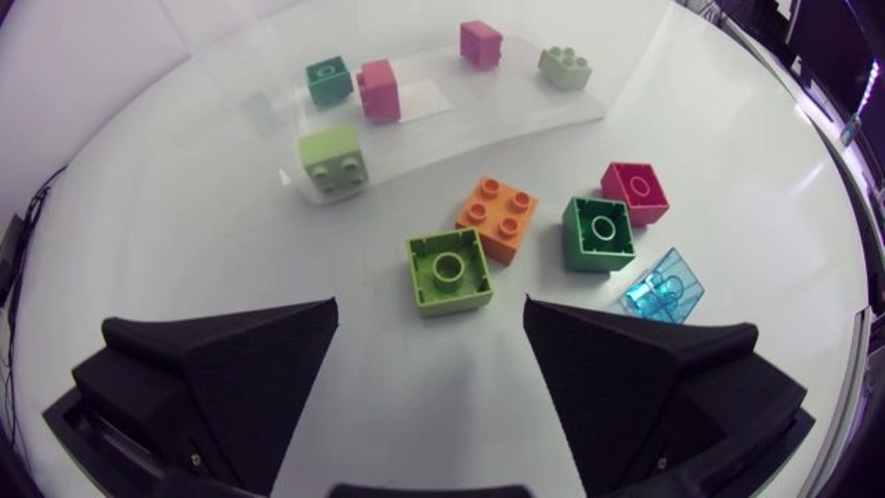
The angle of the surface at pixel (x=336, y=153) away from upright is 5°.
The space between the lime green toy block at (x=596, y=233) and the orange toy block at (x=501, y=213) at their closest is 0.6 inches.
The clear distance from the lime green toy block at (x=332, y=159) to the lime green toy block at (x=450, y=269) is 1.9 inches.
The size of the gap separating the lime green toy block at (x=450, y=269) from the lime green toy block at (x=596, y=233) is 1.6 inches.
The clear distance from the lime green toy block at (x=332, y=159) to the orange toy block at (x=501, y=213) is 2.1 inches.
